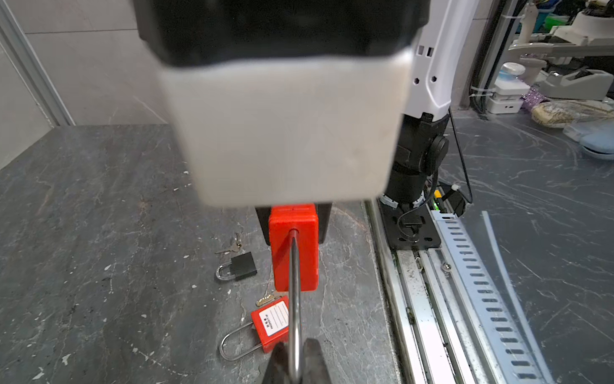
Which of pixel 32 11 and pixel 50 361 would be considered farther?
pixel 32 11

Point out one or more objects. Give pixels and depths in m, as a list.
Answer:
- red padlock [294,248]: 0.106 m
- black padlock [241,266]: 0.364 m
- brass key [267,300]: 0.339 m

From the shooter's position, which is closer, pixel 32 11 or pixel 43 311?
pixel 43 311

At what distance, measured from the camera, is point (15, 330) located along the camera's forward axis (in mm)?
311

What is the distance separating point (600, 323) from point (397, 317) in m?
0.22

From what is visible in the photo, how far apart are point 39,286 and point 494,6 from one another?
0.90 m

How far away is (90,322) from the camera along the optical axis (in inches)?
12.53

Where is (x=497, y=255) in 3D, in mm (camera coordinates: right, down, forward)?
(254, 80, 387)

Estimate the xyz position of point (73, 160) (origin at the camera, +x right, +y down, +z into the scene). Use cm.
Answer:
(-48.3, -6.0, 56.5)

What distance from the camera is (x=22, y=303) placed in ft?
1.10

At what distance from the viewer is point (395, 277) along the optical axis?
36.5cm

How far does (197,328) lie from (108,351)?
0.311 feet

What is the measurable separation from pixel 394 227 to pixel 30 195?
2.059 ft

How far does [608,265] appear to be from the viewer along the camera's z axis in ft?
1.22

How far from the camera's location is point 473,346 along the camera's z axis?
300 mm

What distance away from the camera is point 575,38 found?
3.138 feet

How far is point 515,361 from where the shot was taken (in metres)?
0.29

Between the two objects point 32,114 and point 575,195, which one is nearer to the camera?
point 575,195
